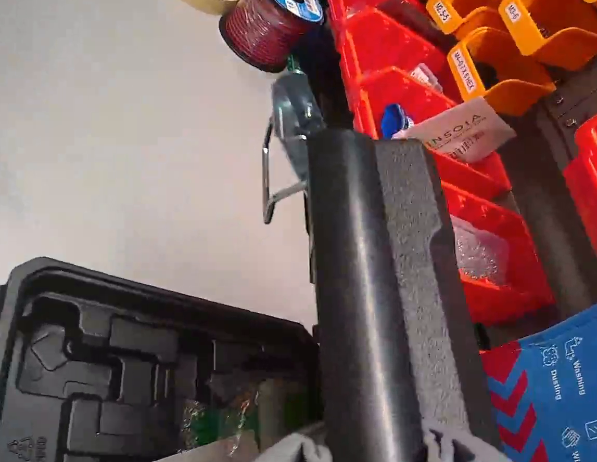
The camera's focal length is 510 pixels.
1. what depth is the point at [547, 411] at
25.3 cm
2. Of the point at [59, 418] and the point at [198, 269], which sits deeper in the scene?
The point at [198, 269]
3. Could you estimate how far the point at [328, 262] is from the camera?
12.7 cm
